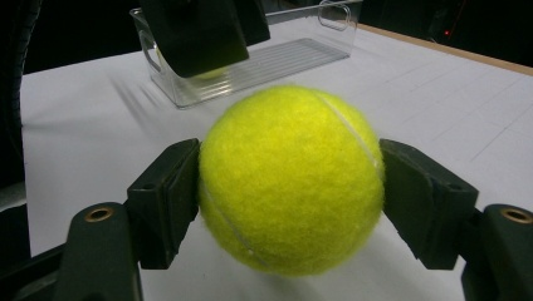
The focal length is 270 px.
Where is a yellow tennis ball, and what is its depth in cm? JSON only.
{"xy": [291, 184], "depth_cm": 6.0}
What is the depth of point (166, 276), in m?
0.137
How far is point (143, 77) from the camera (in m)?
0.320
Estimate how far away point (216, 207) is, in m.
0.070
